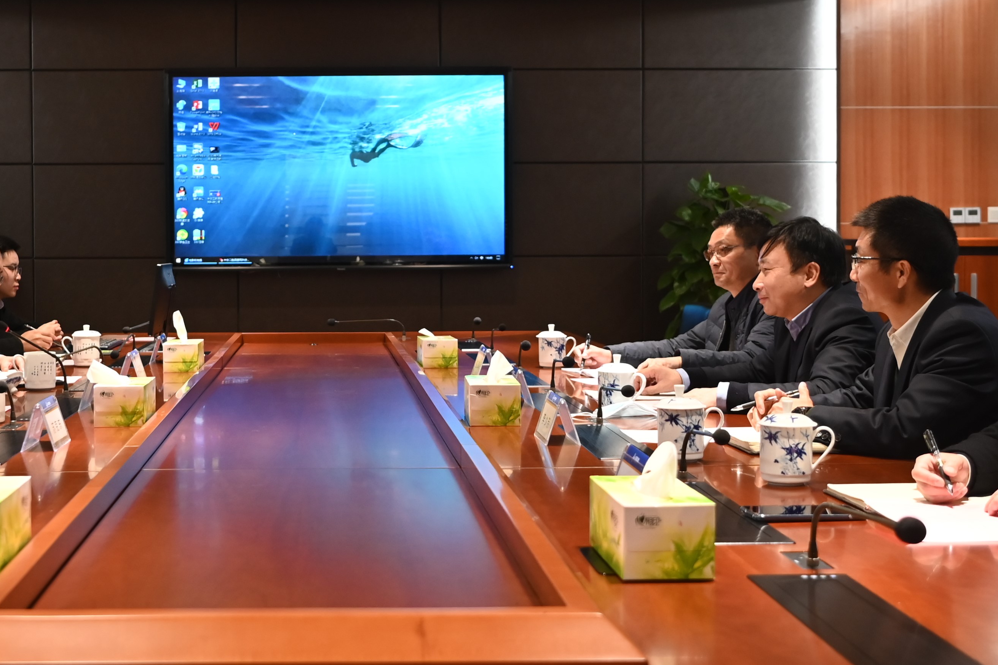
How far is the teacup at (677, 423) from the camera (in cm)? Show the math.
Edge pixels: (686, 395), (686, 458)
Actual size ≈ 12.1 cm
Size in the image = 458 - 395 = 63 px
Focal length ≈ 1370 px
Depth = focal length × actual size / size in the image = 1370 × 12.1 / 63 = 263.1 cm
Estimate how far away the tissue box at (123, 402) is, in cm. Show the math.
Edge pixels: (92, 402), (156, 402)
Actual size ≈ 15.2 cm
Size in the image = 156 - 92 = 64 px
Depth = focal length × actual size / size in the image = 1370 × 15.2 / 64 = 325.4 cm
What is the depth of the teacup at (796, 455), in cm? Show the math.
Edge pixels: (760, 447), (832, 446)
Actual size ≈ 12.9 cm
Size in the image = √((832 - 760)² + (447 - 446)²) = 72 px
Depth = focal length × actual size / size in the image = 1370 × 12.9 / 72 = 245.5 cm
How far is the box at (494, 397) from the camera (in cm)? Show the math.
Edge pixels: (464, 400), (523, 400)
Actual size ≈ 14.2 cm
Size in the image = 523 - 464 = 59 px
Depth = focal length × actual size / size in the image = 1370 × 14.2 / 59 = 329.7 cm
